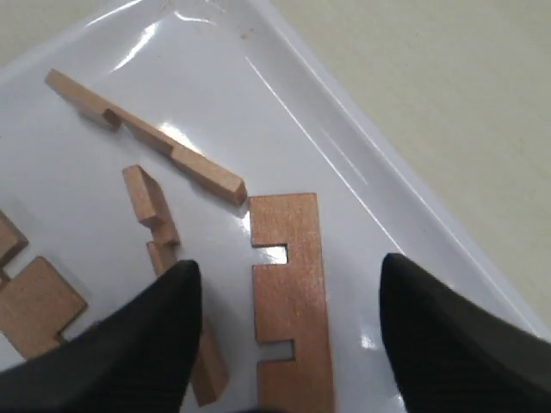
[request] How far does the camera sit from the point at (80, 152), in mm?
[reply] 163 millimeters.
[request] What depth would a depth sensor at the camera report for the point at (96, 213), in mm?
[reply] 158 millimeters.
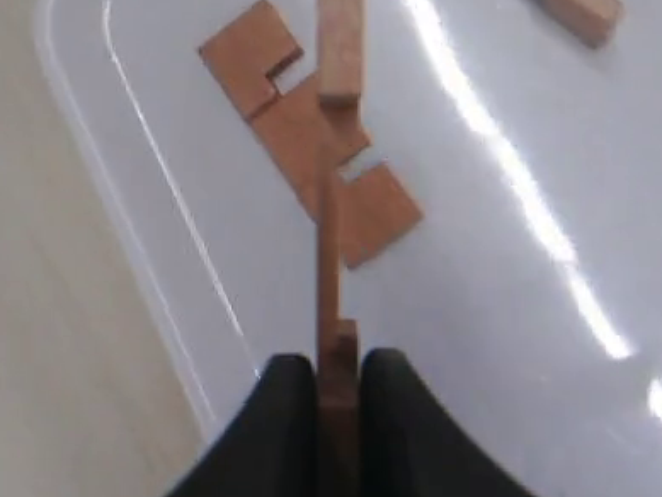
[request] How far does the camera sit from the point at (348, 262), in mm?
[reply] 227 millimeters.
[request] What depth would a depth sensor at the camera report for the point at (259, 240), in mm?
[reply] 235 millimeters.
